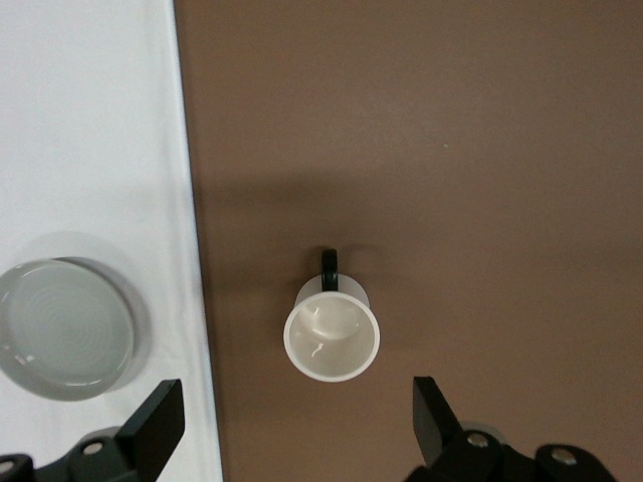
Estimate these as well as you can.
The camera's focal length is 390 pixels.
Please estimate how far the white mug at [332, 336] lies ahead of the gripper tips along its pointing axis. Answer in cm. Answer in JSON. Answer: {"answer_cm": 30.0}
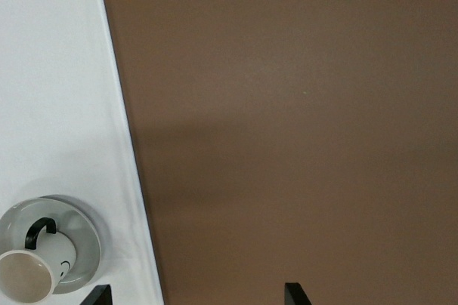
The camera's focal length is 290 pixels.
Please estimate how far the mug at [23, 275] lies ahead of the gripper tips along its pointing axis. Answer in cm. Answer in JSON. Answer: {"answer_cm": 28.0}
